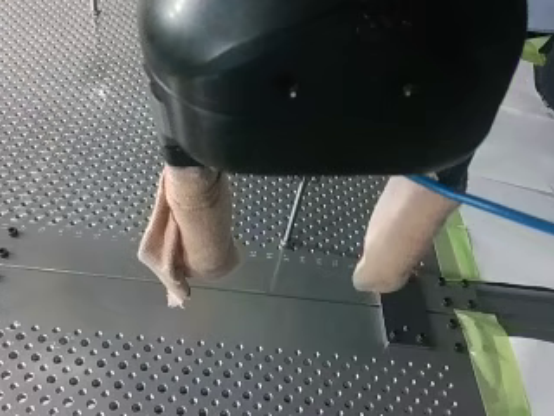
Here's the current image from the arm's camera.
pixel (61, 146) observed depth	690 millimetres
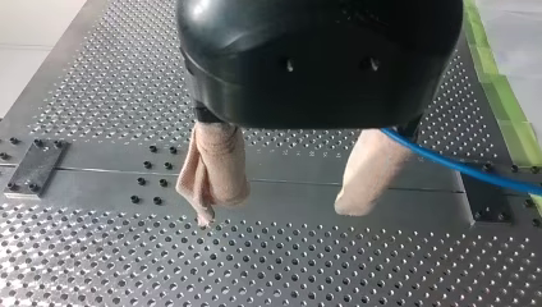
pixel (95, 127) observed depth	608 millimetres
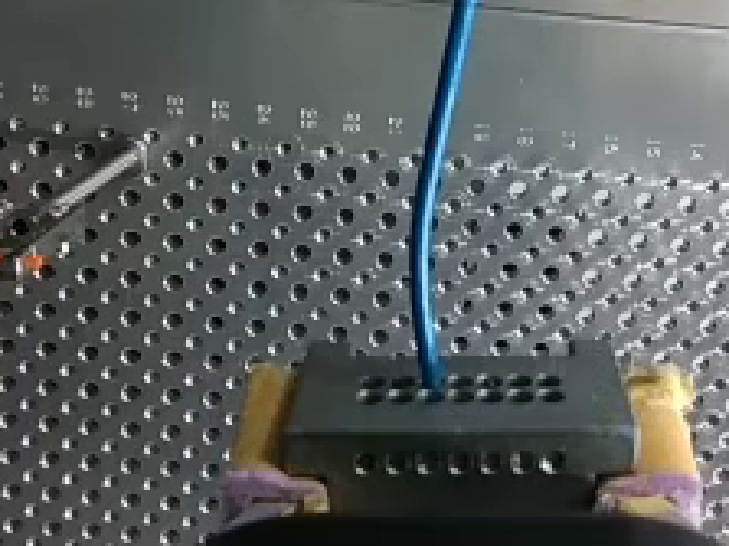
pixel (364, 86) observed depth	444 millimetres
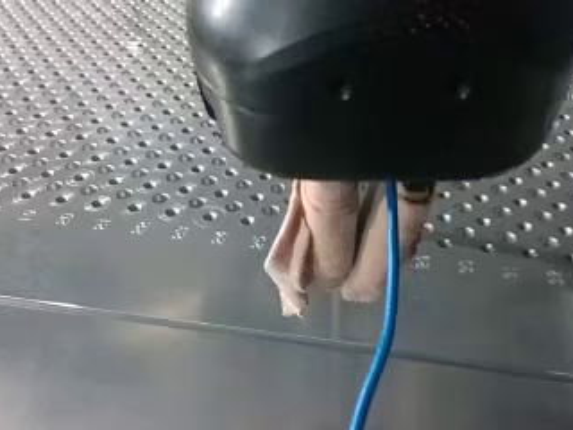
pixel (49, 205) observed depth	294 millimetres
